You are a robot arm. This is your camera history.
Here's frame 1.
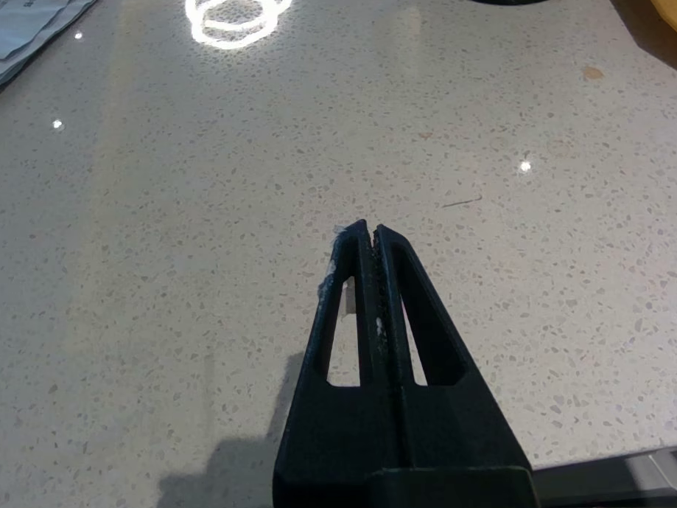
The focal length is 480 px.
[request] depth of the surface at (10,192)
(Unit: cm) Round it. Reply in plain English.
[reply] 31 centimetres.
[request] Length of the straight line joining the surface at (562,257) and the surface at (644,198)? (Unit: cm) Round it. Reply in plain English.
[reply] It comes to 7 centimetres.
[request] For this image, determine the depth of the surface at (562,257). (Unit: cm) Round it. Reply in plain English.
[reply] Maybe 27 centimetres.
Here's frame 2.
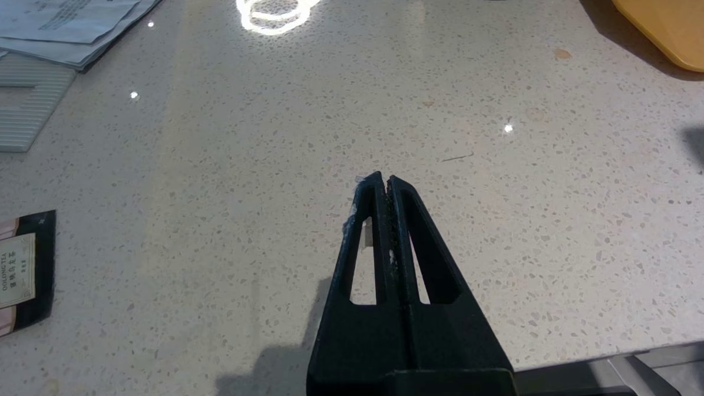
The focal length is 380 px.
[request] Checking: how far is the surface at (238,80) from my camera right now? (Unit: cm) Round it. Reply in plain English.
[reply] Around 35 centimetres.
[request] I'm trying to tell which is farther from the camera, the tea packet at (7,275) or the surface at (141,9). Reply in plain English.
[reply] Farther: the surface at (141,9)
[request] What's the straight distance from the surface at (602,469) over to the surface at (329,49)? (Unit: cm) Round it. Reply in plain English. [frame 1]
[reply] ~33 centimetres
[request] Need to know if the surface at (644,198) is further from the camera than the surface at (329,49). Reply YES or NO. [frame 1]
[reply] NO
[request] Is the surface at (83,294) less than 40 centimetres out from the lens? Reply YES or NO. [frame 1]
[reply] YES
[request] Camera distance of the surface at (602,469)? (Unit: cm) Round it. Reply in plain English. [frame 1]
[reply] Estimated at 23 centimetres.
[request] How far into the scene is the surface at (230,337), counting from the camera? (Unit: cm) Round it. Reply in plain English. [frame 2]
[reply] It's about 23 centimetres away.
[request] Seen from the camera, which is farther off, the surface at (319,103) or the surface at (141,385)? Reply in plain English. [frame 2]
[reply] The surface at (319,103) is the more distant one.
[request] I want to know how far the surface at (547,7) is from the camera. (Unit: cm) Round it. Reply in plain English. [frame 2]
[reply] Maybe 38 centimetres.
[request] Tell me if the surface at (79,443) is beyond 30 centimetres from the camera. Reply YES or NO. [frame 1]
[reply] NO
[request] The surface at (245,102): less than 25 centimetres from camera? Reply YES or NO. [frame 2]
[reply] NO
